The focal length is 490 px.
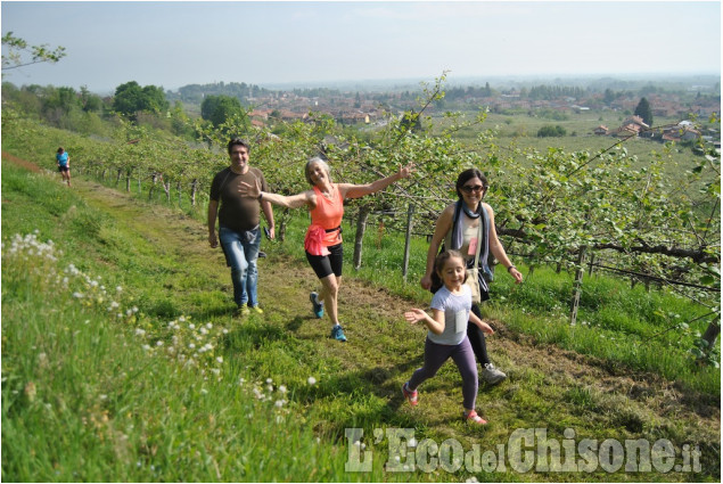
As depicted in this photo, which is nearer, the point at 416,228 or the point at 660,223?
the point at 660,223

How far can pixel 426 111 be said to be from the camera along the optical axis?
838 centimetres

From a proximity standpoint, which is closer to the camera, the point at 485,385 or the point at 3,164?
the point at 485,385

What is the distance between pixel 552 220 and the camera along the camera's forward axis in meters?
5.88

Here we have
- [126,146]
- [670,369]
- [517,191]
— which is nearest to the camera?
[670,369]

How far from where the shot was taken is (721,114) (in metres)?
4.59

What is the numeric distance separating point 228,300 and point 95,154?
93.3 ft

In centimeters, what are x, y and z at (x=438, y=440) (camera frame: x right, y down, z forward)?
(57, 145, 357)

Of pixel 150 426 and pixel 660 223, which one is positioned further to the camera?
pixel 660 223

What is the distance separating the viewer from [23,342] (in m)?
2.75

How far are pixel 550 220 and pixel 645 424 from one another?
2738mm

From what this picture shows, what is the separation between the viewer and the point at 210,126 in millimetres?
12156

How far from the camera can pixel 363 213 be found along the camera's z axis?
8711 mm

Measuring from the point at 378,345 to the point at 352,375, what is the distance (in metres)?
0.77

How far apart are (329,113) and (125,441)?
847cm

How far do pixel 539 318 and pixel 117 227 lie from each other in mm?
8481

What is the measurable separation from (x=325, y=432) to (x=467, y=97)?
7751 centimetres

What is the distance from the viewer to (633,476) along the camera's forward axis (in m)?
3.24

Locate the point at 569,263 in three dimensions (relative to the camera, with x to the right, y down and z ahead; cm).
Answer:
(246, 26, 575)

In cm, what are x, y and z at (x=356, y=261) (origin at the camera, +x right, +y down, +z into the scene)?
(-8, 35, 892)

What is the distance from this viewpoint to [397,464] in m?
3.19

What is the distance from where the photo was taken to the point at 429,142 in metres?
7.09

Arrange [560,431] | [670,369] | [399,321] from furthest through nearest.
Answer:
[399,321]
[670,369]
[560,431]
